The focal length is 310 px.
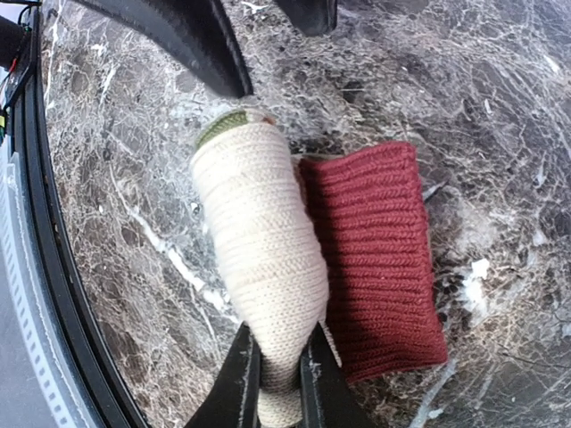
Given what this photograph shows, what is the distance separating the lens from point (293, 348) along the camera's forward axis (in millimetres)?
66

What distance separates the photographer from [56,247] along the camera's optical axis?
0.177 meters

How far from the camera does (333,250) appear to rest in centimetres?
8.5

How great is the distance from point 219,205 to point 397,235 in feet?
0.150

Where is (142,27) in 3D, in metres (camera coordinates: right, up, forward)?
(-0.034, 0.048, 0.063)

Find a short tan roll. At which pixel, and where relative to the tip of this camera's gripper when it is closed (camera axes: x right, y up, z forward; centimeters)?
(259, 242), offset (-0.5, 2.4, -0.9)

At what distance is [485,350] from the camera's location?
0.080m

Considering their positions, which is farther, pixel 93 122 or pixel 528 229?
pixel 93 122

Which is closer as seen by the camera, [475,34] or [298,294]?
[298,294]

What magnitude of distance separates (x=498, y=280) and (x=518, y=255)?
0.011 meters

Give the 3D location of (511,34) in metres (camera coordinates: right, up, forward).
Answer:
(0.094, 0.072, 0.082)

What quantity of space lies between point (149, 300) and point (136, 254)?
2.4cm

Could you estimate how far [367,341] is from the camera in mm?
81

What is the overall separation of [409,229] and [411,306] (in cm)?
2.0

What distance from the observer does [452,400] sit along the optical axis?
0.082 meters

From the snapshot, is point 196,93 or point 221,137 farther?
point 196,93

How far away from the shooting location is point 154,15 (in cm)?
5.5

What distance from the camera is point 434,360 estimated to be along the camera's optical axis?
0.246 feet
